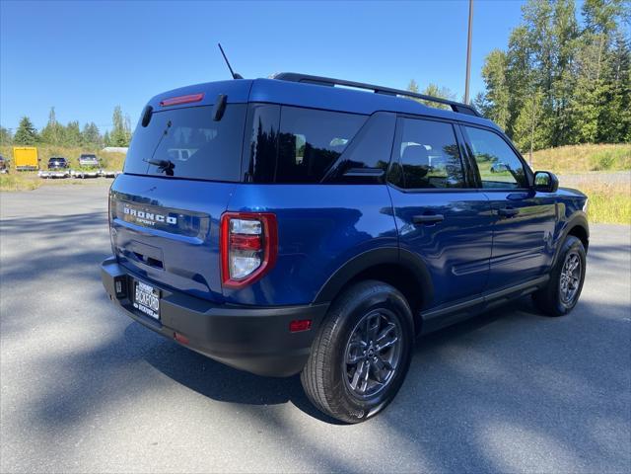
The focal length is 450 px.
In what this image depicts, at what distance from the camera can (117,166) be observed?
189ft

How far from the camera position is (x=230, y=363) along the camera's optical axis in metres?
2.35

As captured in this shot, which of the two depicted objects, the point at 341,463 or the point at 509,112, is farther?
the point at 509,112

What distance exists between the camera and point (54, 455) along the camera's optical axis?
234 cm

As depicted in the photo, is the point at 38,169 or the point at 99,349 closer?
the point at 99,349

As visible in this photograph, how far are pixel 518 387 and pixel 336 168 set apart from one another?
202 cm

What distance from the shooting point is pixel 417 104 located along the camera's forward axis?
3.15 metres

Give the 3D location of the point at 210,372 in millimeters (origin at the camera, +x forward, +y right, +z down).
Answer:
(3299, -762, 984)

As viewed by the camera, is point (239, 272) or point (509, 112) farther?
point (509, 112)

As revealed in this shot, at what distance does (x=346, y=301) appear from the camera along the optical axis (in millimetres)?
2521

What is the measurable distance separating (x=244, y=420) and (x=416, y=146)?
2.05 m

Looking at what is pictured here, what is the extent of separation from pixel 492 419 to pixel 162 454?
191cm

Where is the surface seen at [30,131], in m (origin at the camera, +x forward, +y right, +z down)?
(75.25, -47.26, -17.38)

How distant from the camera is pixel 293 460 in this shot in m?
2.34

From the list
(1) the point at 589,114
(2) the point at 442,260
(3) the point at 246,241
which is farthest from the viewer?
(1) the point at 589,114

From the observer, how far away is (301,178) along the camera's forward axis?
2375 millimetres

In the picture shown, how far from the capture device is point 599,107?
54.7 meters

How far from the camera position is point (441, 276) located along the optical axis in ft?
10.1

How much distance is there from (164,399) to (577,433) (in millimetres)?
2508

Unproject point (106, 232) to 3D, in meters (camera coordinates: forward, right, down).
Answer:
(9.20, -4.22, -0.09)

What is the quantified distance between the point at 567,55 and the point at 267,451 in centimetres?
7159

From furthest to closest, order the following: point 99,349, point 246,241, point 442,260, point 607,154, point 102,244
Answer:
point 607,154, point 102,244, point 99,349, point 442,260, point 246,241

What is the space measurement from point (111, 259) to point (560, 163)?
48.1 metres
